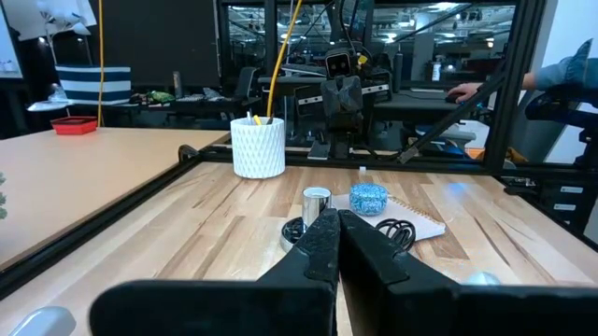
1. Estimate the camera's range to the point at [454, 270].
37.4 cm
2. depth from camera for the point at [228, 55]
268.8 cm
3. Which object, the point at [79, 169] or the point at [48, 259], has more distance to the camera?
the point at [79, 169]
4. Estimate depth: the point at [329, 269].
6.4 cm
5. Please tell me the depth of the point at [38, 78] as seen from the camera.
318.5 cm
